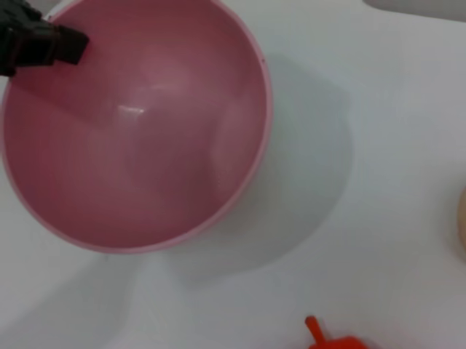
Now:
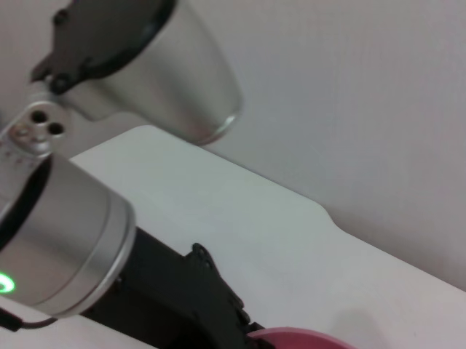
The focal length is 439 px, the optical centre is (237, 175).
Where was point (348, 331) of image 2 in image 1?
[406, 135]
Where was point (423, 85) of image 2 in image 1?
out of view
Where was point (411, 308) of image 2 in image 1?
out of view
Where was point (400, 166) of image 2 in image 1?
out of view
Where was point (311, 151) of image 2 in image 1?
out of view
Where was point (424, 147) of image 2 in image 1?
out of view
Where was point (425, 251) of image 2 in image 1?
out of view
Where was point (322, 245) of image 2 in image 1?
[354, 38]
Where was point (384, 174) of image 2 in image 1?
out of view
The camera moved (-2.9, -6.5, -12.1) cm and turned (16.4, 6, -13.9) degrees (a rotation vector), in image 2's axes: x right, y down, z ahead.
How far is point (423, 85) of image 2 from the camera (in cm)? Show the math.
Same point in image 1: out of view, so can't triangulate
Depth ≈ 39.9 cm
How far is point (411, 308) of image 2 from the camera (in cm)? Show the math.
Same point in image 1: out of view, so can't triangulate
Depth ≈ 43.1 cm
